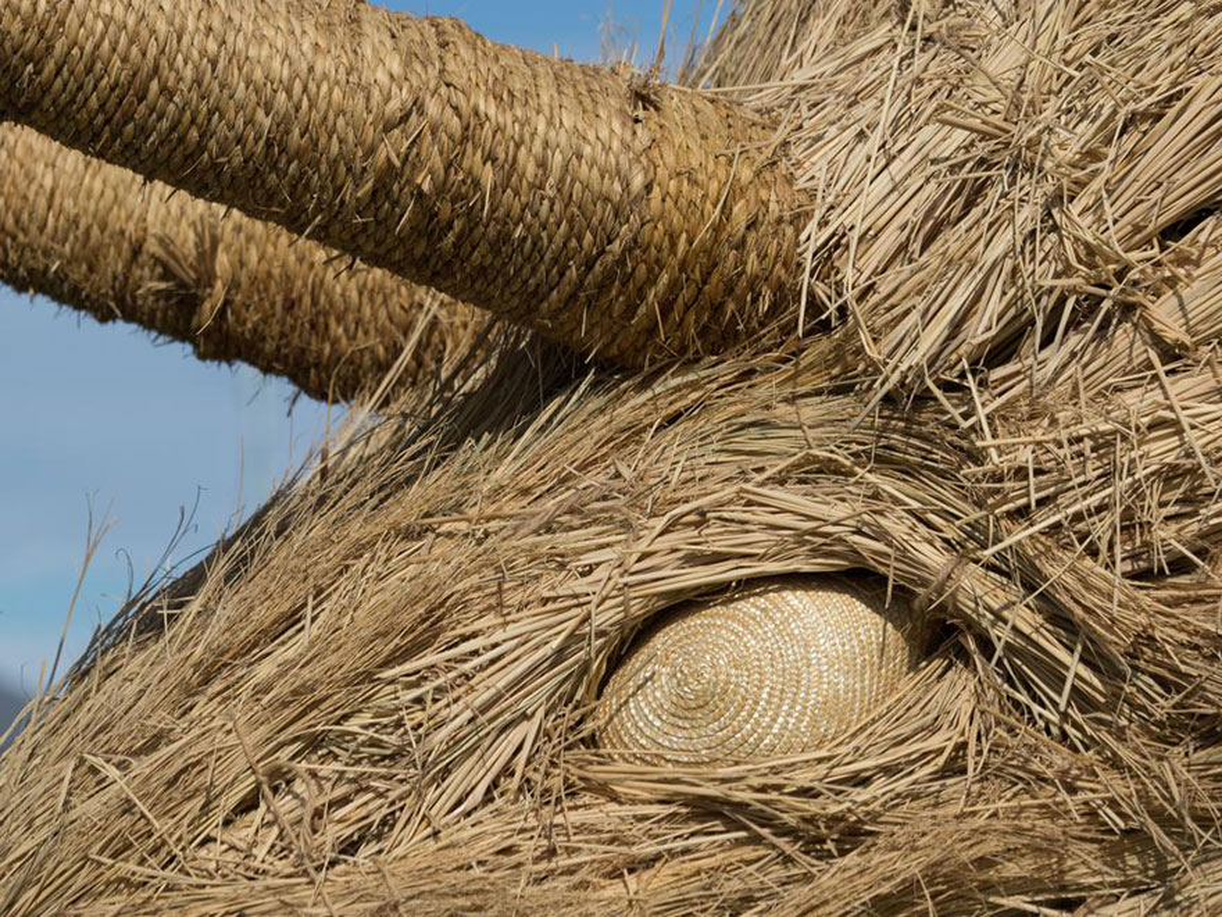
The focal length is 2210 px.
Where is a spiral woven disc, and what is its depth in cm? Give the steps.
Position in the image: (758, 673)
Edges: (600, 723), (914, 623)
Size in the image = sqrt((914 - 600)**2 + (723 - 623)**2) = 330 px
Real size ~ 20.0 cm
Distance from the camera = focal length * real size / size in the image = 2210 * 20.0 / 330 = 133.9 cm
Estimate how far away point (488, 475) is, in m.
1.428
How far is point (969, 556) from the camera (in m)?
1.295
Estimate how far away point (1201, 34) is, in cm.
132.9
